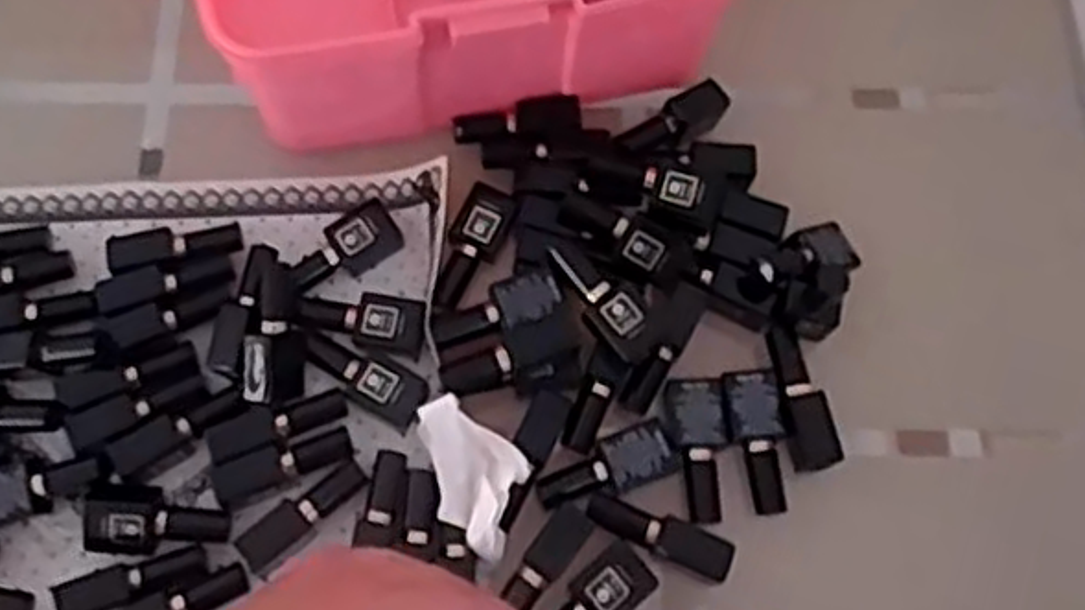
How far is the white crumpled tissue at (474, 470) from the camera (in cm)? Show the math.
Opposite edges: (444, 395), (495, 565)
True span ≈ 9.5 cm
Span in pixels = √((495 − 444)² + (565 − 395)²) = 177 px
Focal length ≈ 1160 px
Distance from the camera = focal length × true span ÷ span in pixels = 1160 × 9.5 ÷ 177 = 62.3 cm
